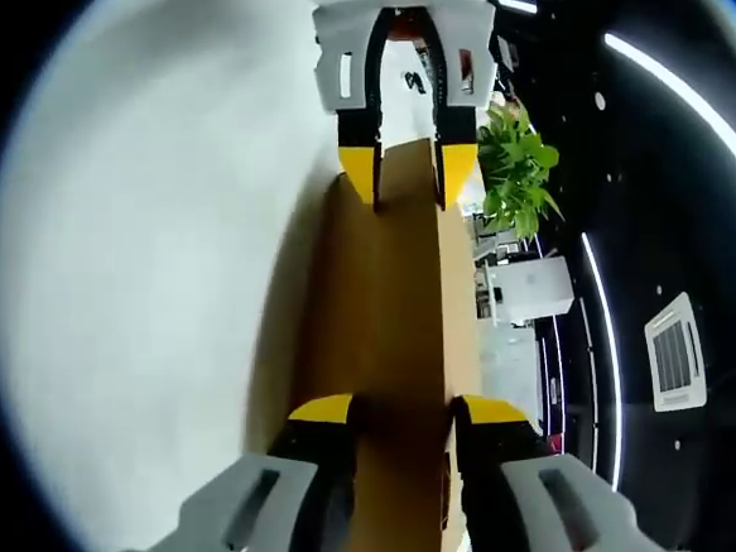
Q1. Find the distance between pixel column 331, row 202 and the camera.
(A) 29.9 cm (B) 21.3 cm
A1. B

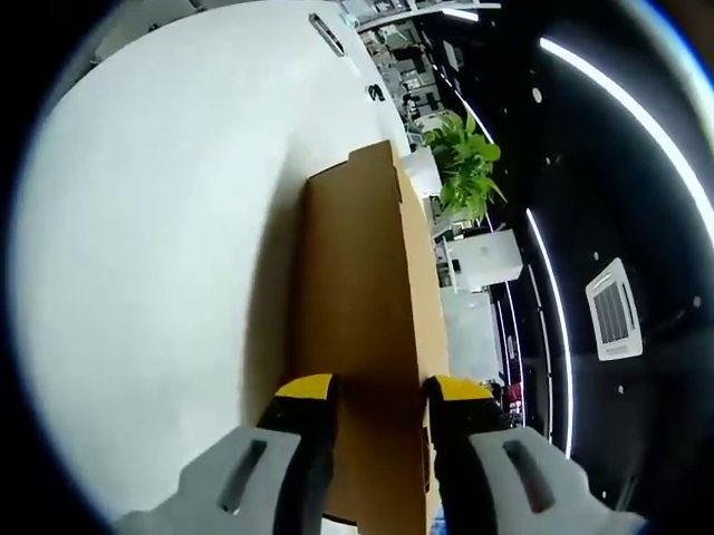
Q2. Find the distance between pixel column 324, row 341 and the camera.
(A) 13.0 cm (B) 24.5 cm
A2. A

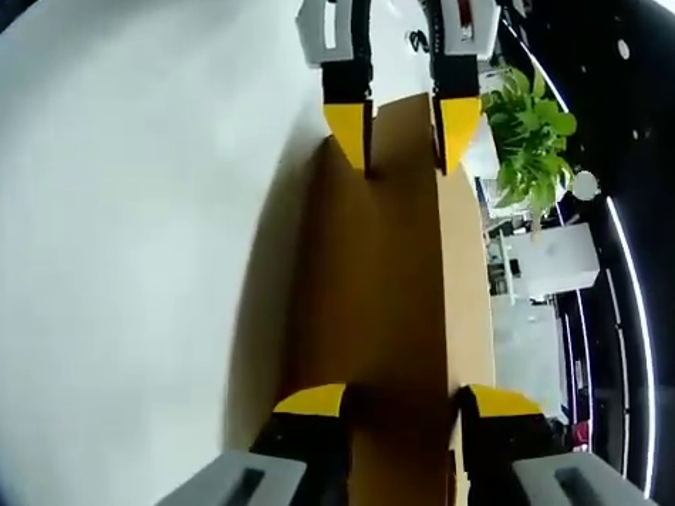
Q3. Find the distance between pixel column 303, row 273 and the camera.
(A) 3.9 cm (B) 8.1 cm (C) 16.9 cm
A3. C

